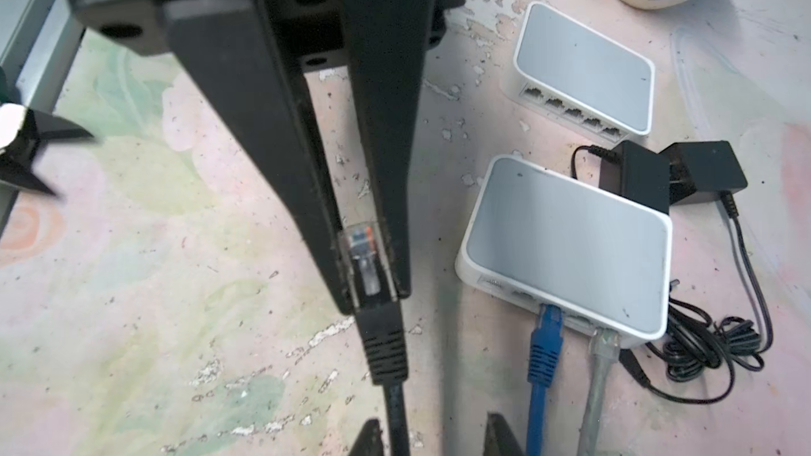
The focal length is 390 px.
The plug at 367,264: which way does the switch at 567,241 have to move to get there, right or left? Format: JSON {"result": "left"}
Is the switch at 567,241 a place that the plug at 367,264 reaches by moving closer to the camera or farther from the camera? Format: JSON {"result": "farther"}
